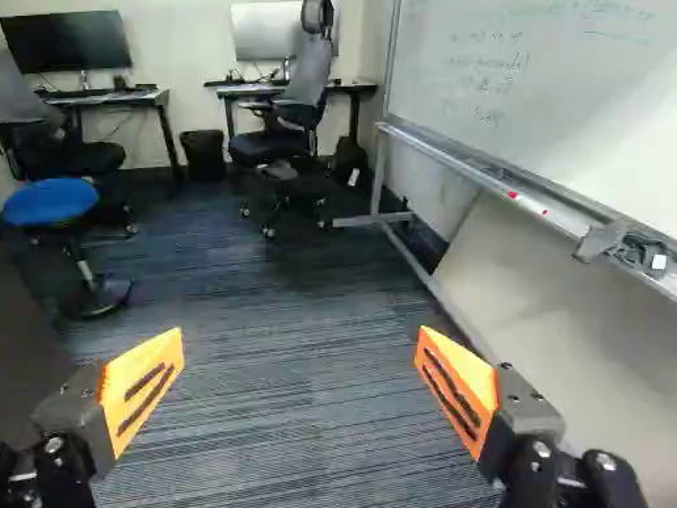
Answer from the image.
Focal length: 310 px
### Which half of the frame is the worse place to drop a tool that must not touch the whiteboard at [556, 64], right or left?
Right.

### Which side of the whiteboard at [556, 64] do I nudge, left or right, so it ends up farther from the middle of the image?
Left.

